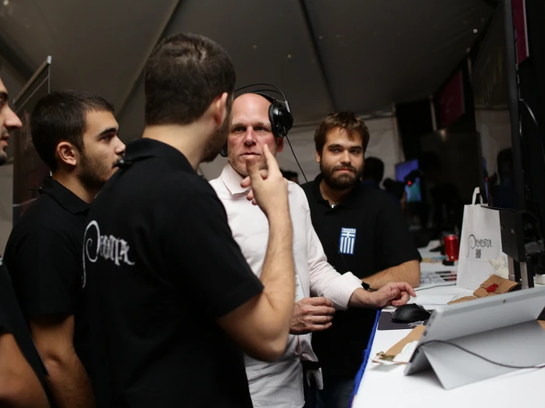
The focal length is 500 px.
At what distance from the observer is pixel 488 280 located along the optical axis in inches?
68.9

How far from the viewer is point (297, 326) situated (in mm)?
1438

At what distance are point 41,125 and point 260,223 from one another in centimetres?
83

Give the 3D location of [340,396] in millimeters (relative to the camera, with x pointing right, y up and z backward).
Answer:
(266, -757, -1970)

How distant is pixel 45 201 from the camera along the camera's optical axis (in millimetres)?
1502

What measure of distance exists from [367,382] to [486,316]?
0.92 ft

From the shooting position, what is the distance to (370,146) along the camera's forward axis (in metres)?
6.35

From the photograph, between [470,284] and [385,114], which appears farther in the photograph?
[385,114]

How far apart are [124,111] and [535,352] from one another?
4746 millimetres

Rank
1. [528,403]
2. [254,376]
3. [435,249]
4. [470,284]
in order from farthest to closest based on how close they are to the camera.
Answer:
[435,249] > [470,284] > [254,376] > [528,403]

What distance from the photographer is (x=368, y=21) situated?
5082mm

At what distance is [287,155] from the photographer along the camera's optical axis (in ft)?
20.4

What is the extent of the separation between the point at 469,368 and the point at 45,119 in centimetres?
151

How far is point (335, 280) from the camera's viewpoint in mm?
1796

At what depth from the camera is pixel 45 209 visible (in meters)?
1.47

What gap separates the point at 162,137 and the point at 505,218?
1.13 m

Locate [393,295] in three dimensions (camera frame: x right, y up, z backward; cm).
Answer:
(42, -32, -173)

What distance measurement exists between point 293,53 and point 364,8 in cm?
87

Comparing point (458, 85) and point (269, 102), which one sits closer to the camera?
point (269, 102)

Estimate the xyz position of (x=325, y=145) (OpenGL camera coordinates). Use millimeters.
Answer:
(252, 278, -2392)

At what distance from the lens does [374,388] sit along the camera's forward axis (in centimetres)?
101

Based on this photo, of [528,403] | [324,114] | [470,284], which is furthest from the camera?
[324,114]

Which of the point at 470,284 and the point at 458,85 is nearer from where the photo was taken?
the point at 470,284
